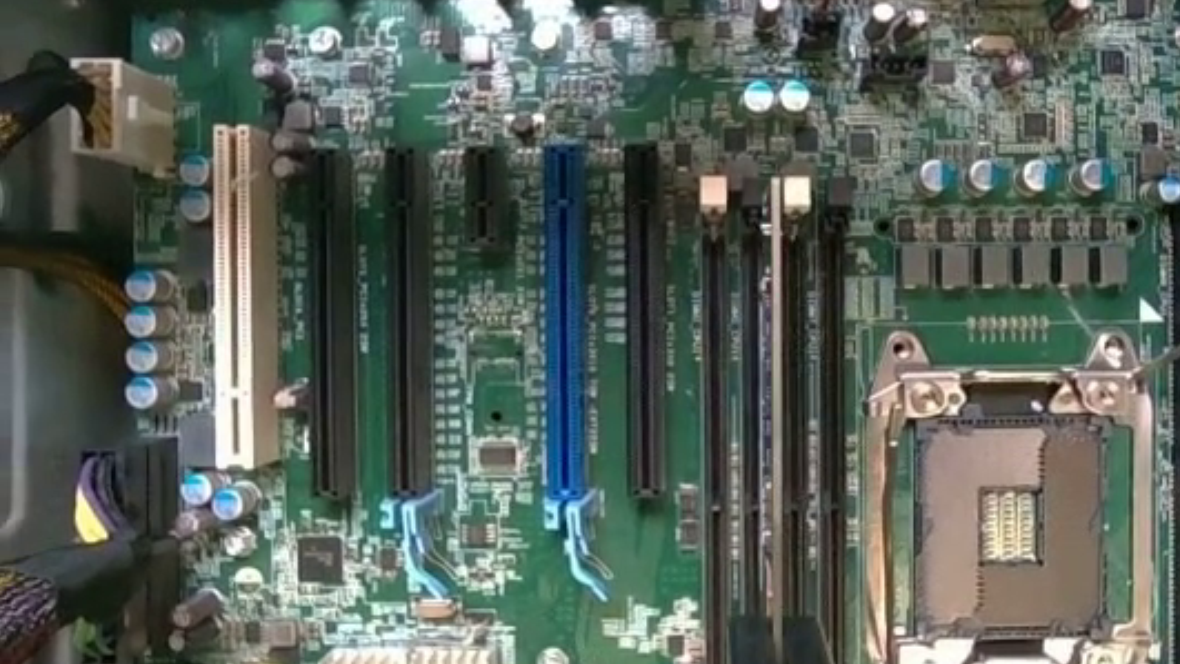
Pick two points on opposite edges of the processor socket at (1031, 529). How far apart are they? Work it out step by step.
Actual size ≈ 7.7 cm
Edges: (863, 529), (1152, 529)
Apparent size = 1152 − 863 = 289 px
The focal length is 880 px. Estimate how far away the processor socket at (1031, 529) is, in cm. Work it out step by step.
Depth = focal length × actual size ÷ apparent size = 880 × 7.7 ÷ 289 = 23.4 cm
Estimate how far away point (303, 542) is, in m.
0.23
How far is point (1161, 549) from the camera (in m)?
0.23
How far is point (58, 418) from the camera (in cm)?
21.1
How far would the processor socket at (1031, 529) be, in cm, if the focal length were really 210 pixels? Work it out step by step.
Depth = focal length × actual size ÷ apparent size = 210 × 7.7 ÷ 289 = 5.6 cm
